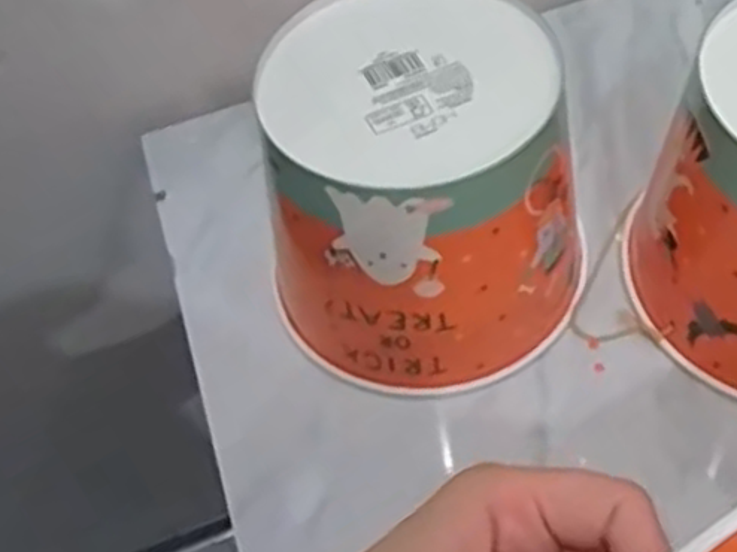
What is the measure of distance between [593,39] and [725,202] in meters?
0.239

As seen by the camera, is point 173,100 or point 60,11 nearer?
point 60,11

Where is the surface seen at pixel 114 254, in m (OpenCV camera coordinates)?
(-0.175, -0.016, 0.666)

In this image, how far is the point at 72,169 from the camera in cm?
61.0

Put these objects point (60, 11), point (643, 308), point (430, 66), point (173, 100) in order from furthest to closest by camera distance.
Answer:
point (173, 100) → point (60, 11) → point (643, 308) → point (430, 66)

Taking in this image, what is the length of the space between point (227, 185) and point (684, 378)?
0.268 metres

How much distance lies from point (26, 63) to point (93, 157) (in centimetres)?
8.2

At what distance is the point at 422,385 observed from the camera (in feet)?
1.483

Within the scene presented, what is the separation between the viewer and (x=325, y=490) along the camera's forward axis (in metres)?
0.440

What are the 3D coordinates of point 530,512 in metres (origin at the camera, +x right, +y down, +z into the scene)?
(0.048, 0.069, 0.285)

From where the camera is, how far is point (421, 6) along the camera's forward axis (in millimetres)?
420

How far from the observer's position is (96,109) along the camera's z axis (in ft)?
1.895

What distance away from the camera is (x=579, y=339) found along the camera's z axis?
0.462 m

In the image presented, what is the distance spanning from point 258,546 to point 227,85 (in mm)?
288

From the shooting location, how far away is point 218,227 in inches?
20.72

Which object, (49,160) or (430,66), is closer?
(430,66)

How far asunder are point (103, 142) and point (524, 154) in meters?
0.328

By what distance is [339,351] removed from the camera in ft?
1.481

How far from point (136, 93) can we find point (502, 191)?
0.969ft

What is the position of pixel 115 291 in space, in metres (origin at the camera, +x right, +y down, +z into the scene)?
(-0.193, 0.010, 0.743)

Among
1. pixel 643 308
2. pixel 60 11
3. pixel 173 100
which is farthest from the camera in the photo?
pixel 173 100

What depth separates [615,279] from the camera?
0.477 m

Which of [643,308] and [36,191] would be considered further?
[36,191]
